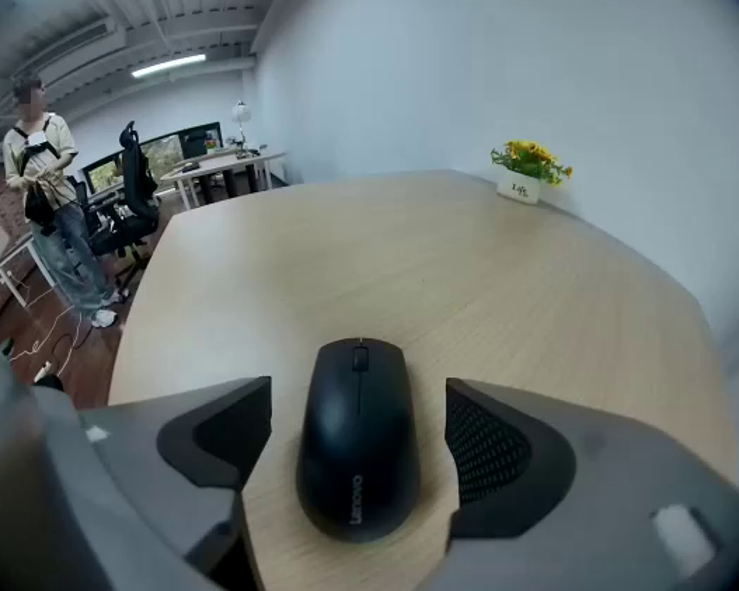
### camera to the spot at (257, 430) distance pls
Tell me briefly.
The spot at (257, 430) sits about 0.085 m away.

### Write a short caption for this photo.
Gripper reaching over a desk in an office

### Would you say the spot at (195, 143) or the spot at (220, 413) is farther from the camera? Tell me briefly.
The spot at (195, 143) is the more distant one.

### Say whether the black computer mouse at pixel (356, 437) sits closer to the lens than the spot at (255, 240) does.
yes

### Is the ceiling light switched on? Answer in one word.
Yes

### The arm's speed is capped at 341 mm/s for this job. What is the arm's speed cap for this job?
341 mm/s

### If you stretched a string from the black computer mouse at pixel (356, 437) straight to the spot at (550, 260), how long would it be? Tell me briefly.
About 0.356 m apart.

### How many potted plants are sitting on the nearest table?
There is one potted plant on the nearest table.

